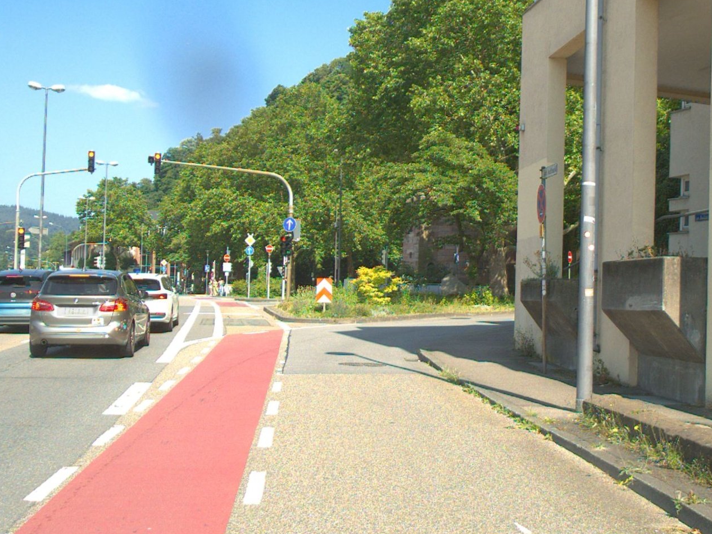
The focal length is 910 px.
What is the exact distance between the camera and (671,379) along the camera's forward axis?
11.7 meters

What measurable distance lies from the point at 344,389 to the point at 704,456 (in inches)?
244

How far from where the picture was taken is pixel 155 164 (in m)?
38.4

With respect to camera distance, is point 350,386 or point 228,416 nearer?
point 228,416

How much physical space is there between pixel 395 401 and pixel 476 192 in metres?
28.0

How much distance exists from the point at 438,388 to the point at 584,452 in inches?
191

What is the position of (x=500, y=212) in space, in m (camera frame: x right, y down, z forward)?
(5.41, -1.95, 33.90)

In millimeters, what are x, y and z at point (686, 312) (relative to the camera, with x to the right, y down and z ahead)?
(3912, 510, 10664)

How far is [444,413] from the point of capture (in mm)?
10330

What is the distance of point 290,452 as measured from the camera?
788 centimetres

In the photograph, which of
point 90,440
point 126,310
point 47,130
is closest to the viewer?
point 90,440

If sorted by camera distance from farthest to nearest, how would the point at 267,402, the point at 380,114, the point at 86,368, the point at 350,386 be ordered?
the point at 380,114 > the point at 86,368 > the point at 350,386 > the point at 267,402

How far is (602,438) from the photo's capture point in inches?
330

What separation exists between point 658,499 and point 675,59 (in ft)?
39.0

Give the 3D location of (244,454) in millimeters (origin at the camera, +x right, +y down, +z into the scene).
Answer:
(-950, 1519, 7727)

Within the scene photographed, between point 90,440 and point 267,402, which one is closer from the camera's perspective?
point 90,440

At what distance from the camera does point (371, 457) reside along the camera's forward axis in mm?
7638

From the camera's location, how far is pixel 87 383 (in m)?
12.6

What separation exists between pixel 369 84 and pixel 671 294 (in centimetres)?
4254

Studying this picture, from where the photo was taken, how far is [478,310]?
34352 millimetres

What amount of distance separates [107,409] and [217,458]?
10.3 ft

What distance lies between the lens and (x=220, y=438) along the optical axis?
8467 mm

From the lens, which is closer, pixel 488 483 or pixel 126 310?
pixel 488 483
